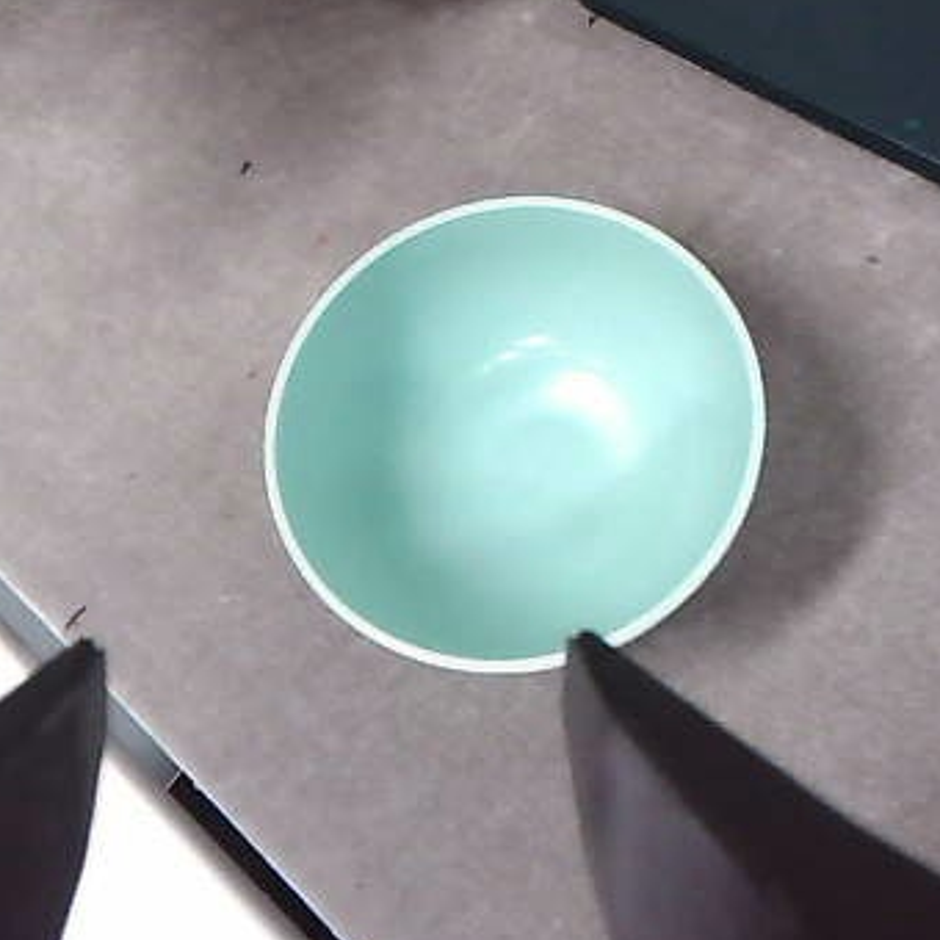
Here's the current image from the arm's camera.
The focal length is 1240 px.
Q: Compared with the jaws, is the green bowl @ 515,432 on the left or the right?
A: right
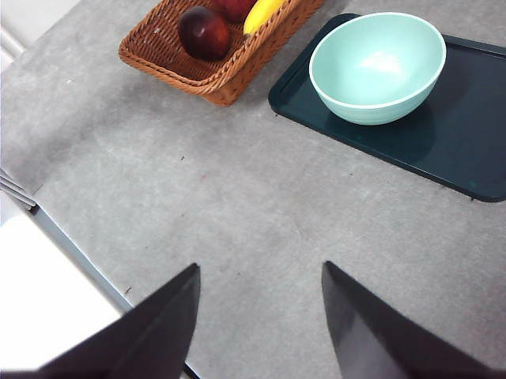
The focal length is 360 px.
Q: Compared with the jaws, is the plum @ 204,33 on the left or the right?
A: left
